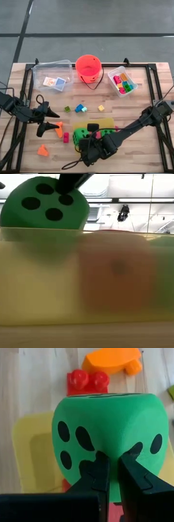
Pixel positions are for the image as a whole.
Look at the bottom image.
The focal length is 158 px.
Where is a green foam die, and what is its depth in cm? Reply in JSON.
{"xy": [111, 425], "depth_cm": 9.5}
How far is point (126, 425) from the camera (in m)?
0.095
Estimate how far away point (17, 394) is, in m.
0.224
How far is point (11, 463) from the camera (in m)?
0.207
